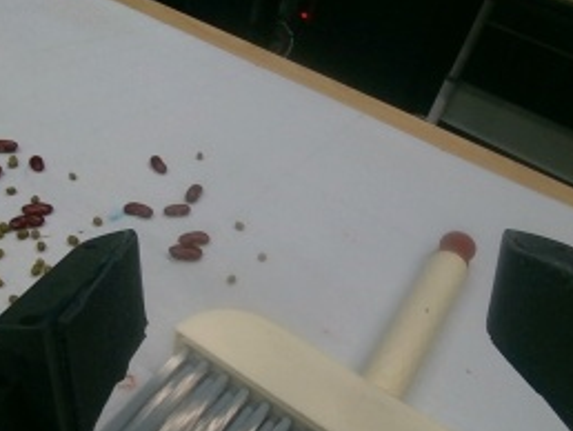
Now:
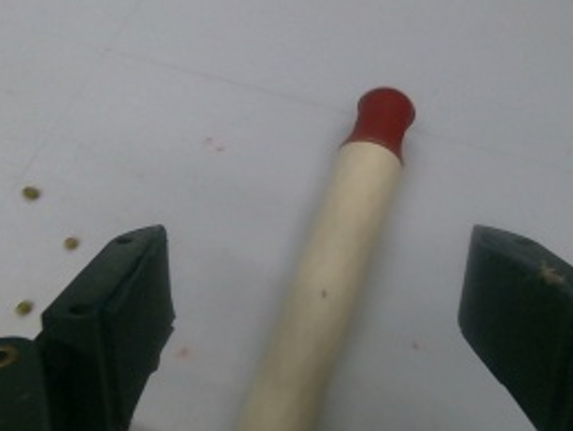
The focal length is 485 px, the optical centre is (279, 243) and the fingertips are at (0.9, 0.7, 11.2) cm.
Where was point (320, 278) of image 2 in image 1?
[425, 303]
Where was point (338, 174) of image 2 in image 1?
[432, 263]
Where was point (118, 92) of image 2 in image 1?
[292, 195]
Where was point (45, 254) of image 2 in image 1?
[245, 258]
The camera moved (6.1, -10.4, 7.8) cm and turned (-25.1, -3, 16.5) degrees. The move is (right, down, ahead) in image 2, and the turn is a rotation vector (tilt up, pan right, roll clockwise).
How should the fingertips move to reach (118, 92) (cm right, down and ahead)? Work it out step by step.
Match in image 1: (292, 195)
Lens distortion: small
Without the rotation = (292, 195) rotated by (25.1, 3, -16.5) degrees = (271, -49)
Parallax in x = 271 - 118 = 153 px
Pixels from centre = 271 - 279 = -8 px
Depth = (focal length * move right - pixels from centre * move ahead) / parallax = (485 * 6.1 - (-8) * 7.8) / 153 = (2958.5 - (-62.4)) / 153 = 3020.9 / 153 = 19.7 cm
Right of the camera = (x - centre x) * depth / focal length = (118 - 279) * 19.7 / 485 = -6.5 cm
Down from the camera = (y - centre y) * depth / focal length = (92 - 243) * 19.7 / 485 = -6.1 cm
Offset = (right, down, depth) - fingertips = (-6.5, -6.1, 19.7) - (0.9, 0.7, 11.2) = (-7.4, -6.8, 8.5) cm
If I closed now, would that point be between the fingertips? no
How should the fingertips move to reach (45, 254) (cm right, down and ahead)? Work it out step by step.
Match in image 1: (245, 258)
Lens distortion: small
Without the rotation = (245, 258) rotated by (25.1, 3, -16.5) degrees = (242, 44)
Parallax in y = 44 - 254 = -210 px
Pixels from centre = 44 - 243 = -199 px
Depth = (focal length * move down - pixels from centre * move ahead) / parallax = (485 * (-10.4) - (-199) * 7.8) / (-210) = (-5044 - (-1552.2)) / (-210) = -3491.8 / (-210) = 16.6 cm
Right of the camera = (x - centre x) * depth / focal length = (45 - 279) * 16.6 / 485 = -8.0 cm
Down from the camera = (y - centre y) * depth / focal length = (254 - 243) * 16.6 / 485 = 0.4 cm
Offset = (right, down, depth) - fingertips = (-8.0, 0.4, 16.6) - (0.9, 0.7, 11.2) = (-8.9, -0.3, 5.4) cm
If I closed now, would that point be between the fingertips? no
